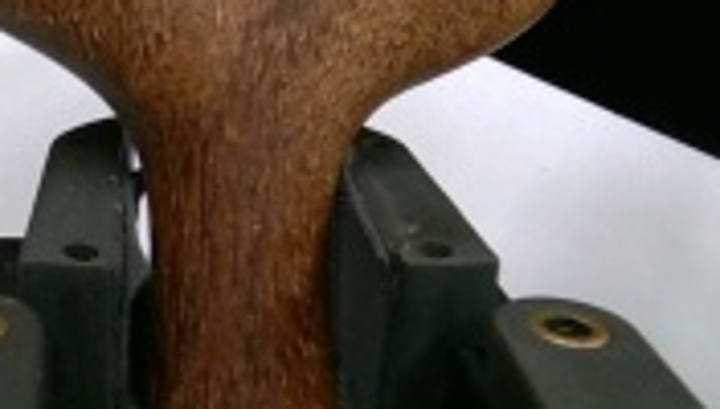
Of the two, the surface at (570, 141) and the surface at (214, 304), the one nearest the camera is the surface at (214, 304).
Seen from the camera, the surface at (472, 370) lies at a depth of 75 mm.
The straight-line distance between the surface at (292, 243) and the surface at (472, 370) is 21 mm.
